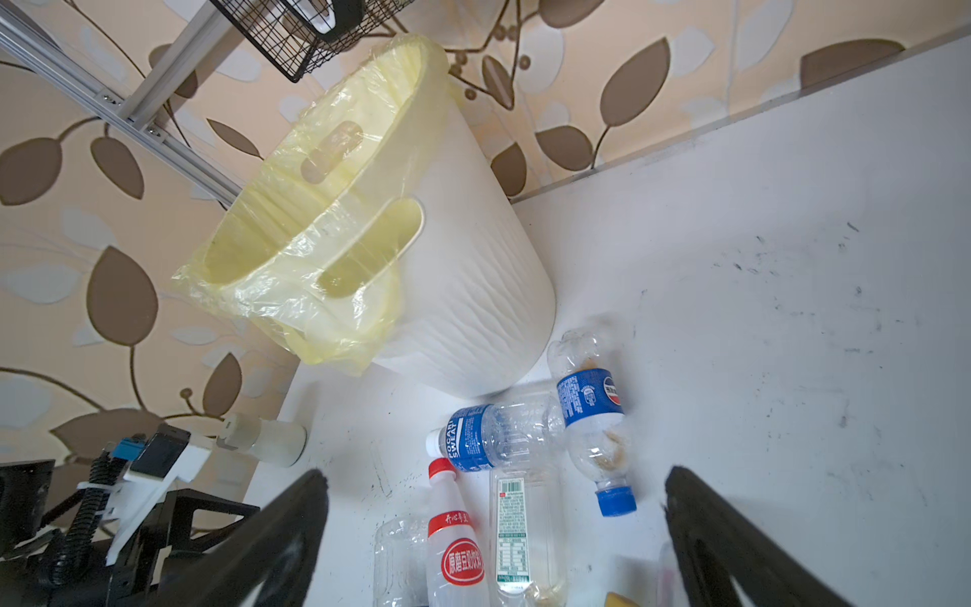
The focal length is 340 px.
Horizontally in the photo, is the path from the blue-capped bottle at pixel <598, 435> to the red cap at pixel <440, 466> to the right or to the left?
left
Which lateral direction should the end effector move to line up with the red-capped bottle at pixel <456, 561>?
left
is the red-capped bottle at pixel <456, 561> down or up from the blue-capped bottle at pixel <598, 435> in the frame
down
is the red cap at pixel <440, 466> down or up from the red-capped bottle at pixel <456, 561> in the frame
up
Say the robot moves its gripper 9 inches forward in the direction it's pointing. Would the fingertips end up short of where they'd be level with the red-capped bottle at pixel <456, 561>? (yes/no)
No.
